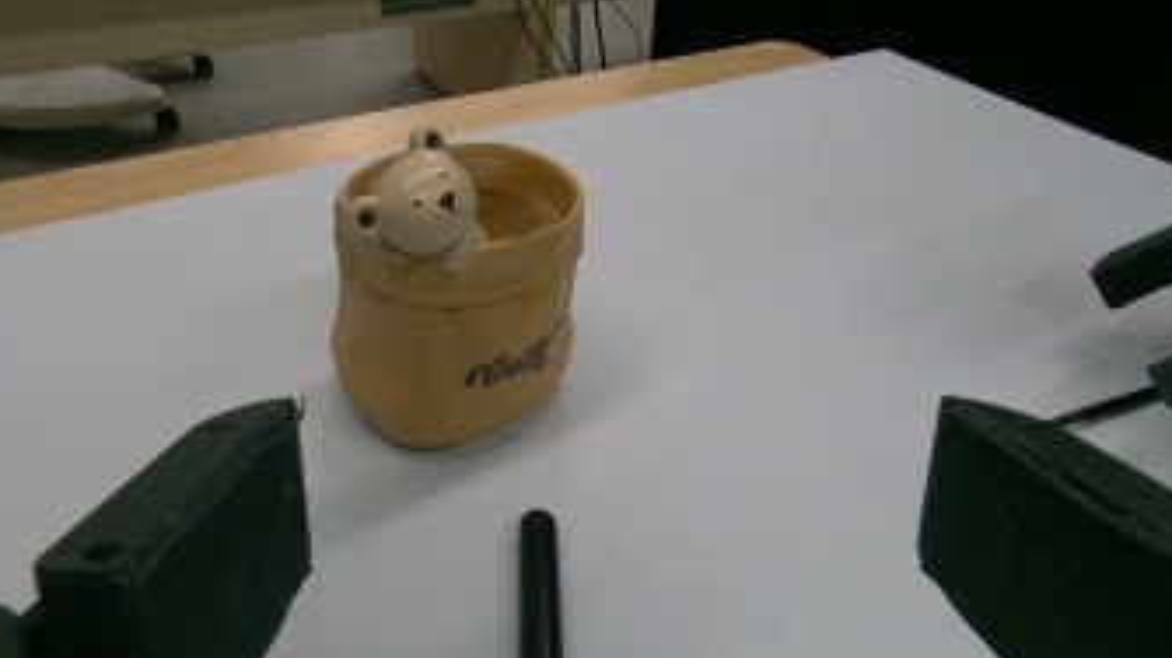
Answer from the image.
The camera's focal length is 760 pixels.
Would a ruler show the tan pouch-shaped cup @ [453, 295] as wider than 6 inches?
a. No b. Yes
a. No
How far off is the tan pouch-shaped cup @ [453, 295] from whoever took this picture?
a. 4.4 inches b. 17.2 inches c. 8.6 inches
c. 8.6 inches
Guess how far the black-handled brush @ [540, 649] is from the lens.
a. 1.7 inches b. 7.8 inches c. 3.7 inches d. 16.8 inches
b. 7.8 inches
